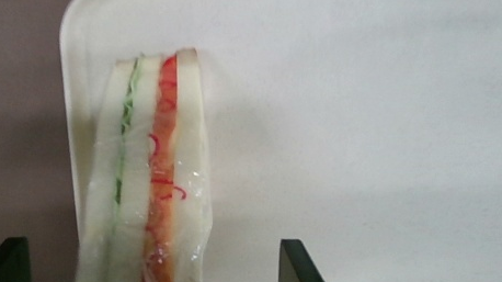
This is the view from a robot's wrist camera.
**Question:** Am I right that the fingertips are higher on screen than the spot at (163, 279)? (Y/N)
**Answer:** Y.

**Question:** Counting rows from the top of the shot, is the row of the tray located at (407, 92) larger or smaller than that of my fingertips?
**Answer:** The row number is smaller for the tray located at (407, 92).

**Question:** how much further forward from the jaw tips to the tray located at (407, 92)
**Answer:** Estimated 0.074m.

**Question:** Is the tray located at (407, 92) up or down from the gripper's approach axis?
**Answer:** Move up.

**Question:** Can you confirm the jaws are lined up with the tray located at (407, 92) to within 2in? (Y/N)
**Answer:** N

